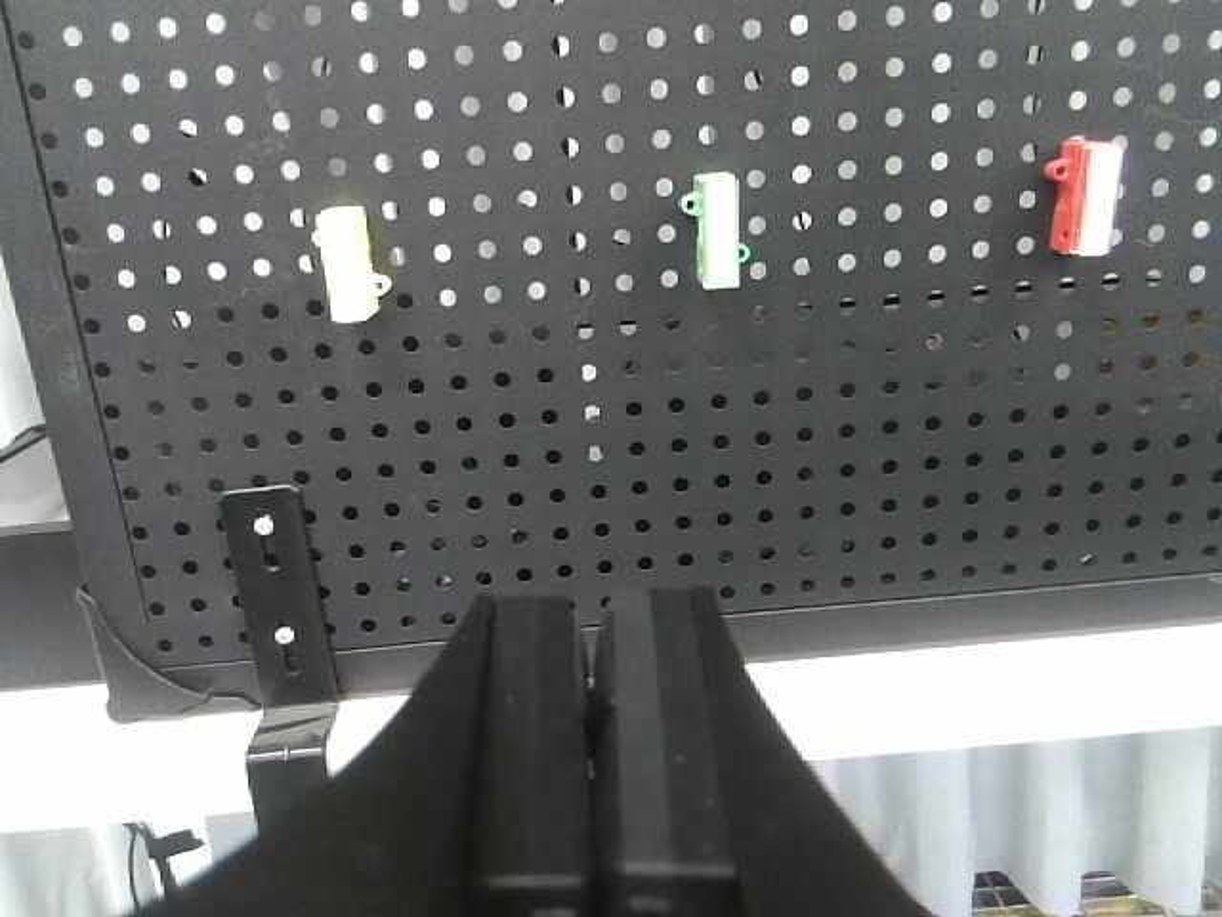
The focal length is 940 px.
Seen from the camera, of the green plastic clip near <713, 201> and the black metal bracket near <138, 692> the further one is the black metal bracket.
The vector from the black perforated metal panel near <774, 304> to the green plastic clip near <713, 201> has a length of 4.8 cm.
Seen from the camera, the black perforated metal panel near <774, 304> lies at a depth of 33.9 cm.
